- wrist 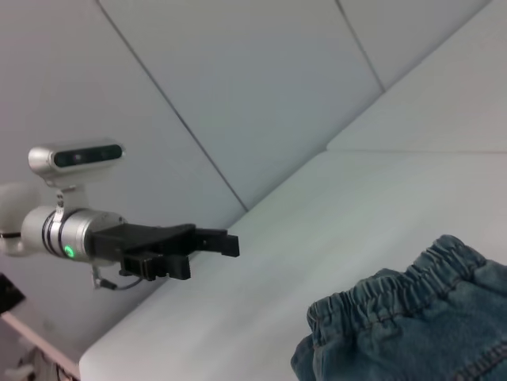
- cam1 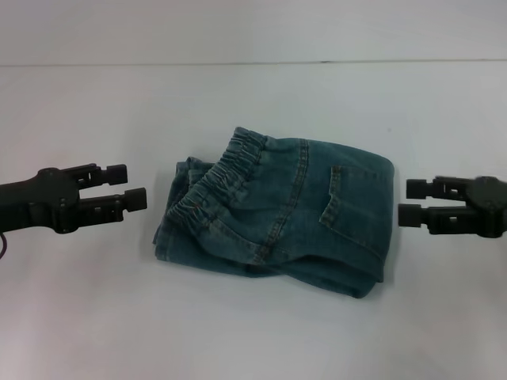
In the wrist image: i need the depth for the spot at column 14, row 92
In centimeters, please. about 74.9 centimetres
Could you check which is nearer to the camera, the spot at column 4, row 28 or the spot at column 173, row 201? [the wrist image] the spot at column 4, row 28
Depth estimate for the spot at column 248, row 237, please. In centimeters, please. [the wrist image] about 83.3 centimetres
